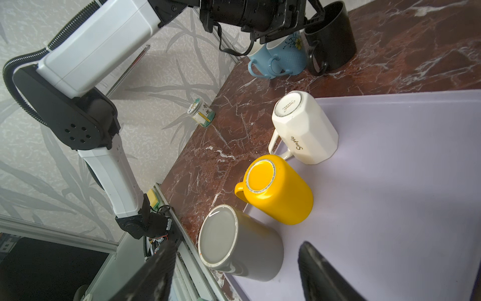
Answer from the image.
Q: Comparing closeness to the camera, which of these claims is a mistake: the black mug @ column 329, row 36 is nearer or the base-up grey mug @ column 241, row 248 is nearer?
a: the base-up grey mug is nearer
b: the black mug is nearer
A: b
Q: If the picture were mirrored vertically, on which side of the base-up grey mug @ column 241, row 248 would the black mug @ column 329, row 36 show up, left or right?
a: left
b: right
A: b
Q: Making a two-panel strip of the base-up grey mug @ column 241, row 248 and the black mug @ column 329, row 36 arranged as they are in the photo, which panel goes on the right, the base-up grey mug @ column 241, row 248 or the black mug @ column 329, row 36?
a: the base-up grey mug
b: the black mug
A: b
